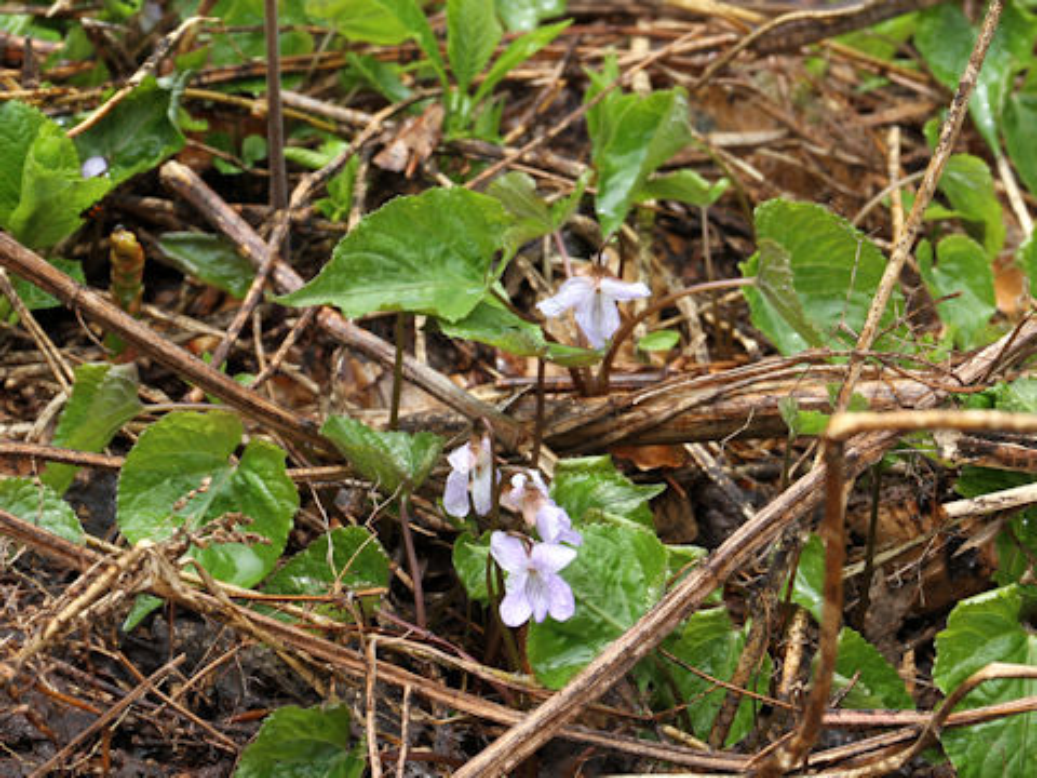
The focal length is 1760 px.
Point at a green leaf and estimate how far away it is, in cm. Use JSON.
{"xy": [413, 258], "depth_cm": 32.4}
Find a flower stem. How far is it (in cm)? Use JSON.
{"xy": [411, 560], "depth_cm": 31.0}
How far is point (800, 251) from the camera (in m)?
0.340
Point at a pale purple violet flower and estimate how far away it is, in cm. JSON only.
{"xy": [593, 303], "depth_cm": 31.4}
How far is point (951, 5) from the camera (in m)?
0.473
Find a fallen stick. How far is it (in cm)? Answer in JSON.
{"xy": [325, 314], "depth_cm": 35.1}
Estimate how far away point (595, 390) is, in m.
0.342
